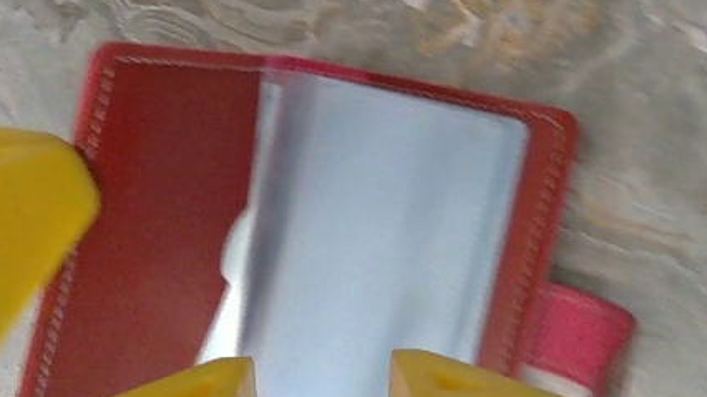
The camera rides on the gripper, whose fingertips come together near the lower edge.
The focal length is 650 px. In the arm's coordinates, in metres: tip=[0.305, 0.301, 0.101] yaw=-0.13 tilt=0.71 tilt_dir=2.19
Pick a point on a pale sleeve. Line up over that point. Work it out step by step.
Pale sleeve: at (397, 238)
Spot straight below the gripper: (483, 293)
Gap right in the image ≈ -0.023 m
Gap up in the image ≈ 0.012 m
Image right, in the arm's axes = (cos(yaw), sin(yaw)) = (cos(-0.13), sin(-0.13)) = (0.992, -0.130)
Image up, in the arm's axes = (-sin(yaw), cos(yaw)) = (0.130, 0.992)
Move = gap right × image right + gap up × image up = -0.023 × (0.992, -0.130) + 0.012 × (0.130, 0.992) = (-0.021, 0.015) m
New position = tip + move = (0.305, 0.301) + (-0.021, 0.015) = (0.284, 0.316) m
Length of the move = √((-0.021)² + 0.015²) = 0.026 m
Lined up before moving (within 0.02 m)? 0.026 ≥ 0.02, so no
